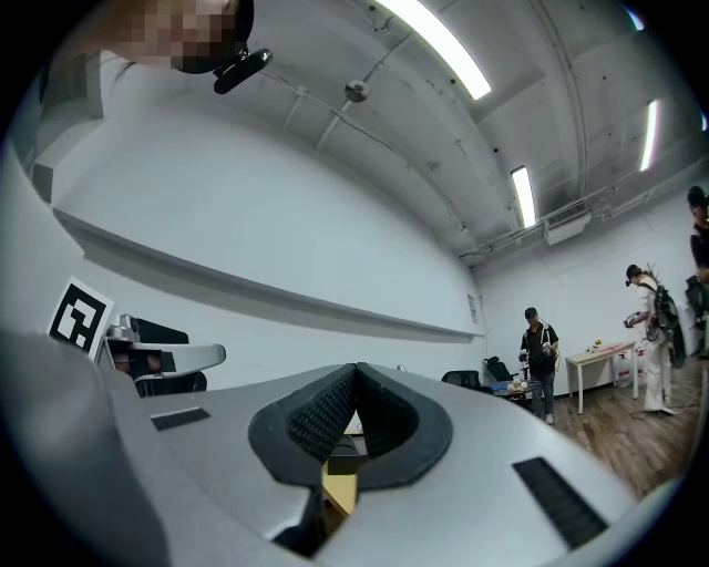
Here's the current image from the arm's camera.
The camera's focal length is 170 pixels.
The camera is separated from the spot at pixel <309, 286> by 0.975 m.
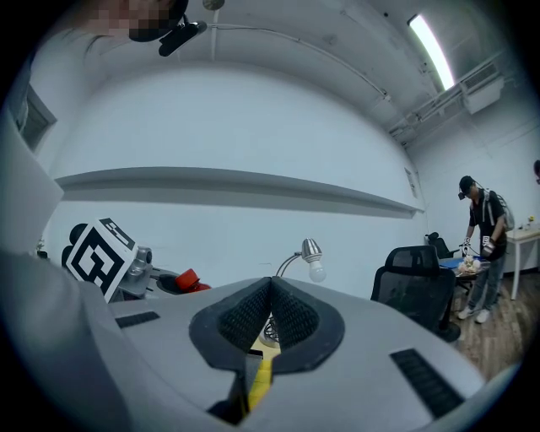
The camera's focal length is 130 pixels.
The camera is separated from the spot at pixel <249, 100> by 0.795 m.
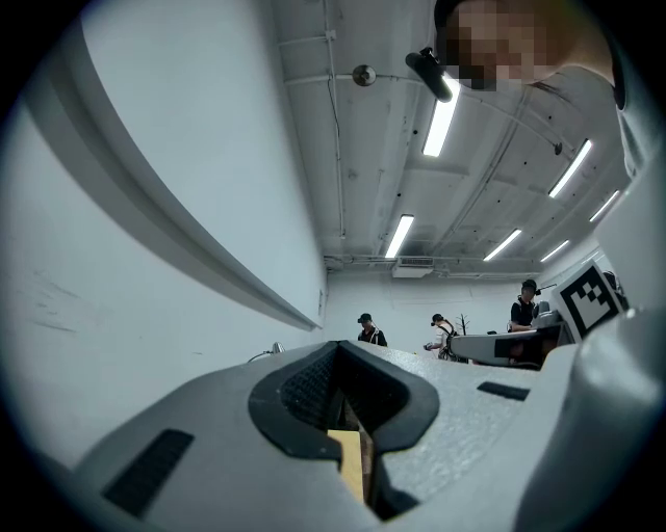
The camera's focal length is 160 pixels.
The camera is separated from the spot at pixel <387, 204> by 2.453 m.
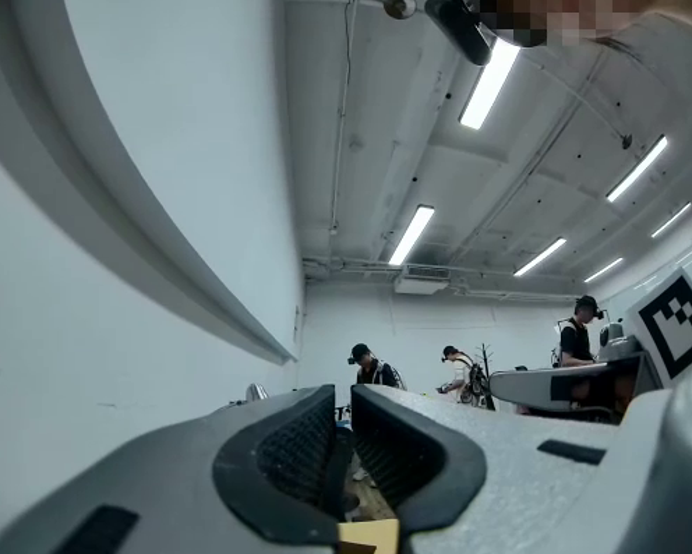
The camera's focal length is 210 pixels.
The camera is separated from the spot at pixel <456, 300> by 4.500 m.
